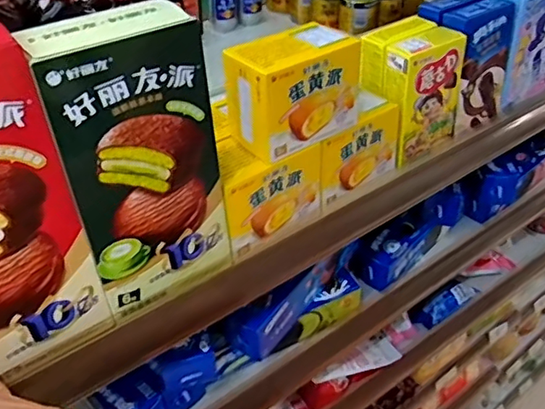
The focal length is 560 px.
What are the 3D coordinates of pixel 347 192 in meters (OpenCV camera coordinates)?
(0.078, -0.013, 0.578)

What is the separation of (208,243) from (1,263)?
16.0 cm

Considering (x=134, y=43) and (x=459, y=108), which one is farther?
(x=459, y=108)

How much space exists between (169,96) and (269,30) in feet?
2.359

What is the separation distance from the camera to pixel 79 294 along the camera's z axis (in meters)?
0.425

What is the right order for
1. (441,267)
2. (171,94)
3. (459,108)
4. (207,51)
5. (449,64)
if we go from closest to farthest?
1. (171,94)
2. (449,64)
3. (459,108)
4. (441,267)
5. (207,51)

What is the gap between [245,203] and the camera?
1.598 ft

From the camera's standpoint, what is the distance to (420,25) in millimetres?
593

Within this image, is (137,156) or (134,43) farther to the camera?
(137,156)

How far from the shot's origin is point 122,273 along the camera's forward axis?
0.439 metres

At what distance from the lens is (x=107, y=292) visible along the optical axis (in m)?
0.443

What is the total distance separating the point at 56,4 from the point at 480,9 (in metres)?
0.538

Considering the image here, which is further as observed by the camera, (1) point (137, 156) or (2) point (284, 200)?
(2) point (284, 200)

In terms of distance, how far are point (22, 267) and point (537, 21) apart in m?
0.608

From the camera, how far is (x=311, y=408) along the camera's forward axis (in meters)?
0.785

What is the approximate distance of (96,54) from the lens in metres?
0.341

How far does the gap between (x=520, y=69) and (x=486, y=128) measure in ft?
0.281

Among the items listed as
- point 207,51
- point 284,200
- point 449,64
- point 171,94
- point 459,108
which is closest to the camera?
point 171,94

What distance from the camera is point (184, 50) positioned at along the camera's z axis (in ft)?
1.228

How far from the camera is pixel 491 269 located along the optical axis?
0.954m

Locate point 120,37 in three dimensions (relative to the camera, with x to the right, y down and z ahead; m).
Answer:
(-0.095, -0.105, 0.345)

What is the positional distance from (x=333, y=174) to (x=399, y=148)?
100 millimetres

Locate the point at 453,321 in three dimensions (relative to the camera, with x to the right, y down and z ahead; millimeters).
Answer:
(289, 185, 891)
